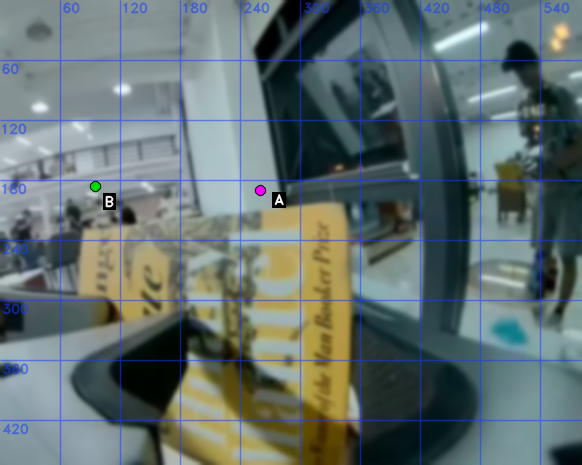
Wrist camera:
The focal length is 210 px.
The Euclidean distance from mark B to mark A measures 7471 mm.
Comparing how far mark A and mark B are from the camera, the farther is mark B.
